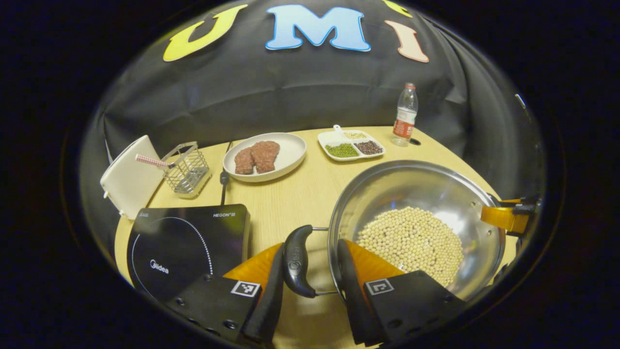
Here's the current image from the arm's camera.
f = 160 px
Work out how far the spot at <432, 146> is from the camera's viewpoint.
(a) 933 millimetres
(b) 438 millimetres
b
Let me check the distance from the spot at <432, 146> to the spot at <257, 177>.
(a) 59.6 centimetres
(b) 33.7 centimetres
a
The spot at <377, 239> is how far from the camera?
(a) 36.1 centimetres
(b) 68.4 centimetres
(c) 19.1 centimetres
c
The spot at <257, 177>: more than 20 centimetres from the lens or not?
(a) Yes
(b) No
a
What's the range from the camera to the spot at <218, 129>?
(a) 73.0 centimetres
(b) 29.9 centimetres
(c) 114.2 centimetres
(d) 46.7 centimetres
d
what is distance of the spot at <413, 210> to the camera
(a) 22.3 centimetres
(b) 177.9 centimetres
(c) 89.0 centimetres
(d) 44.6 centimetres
a
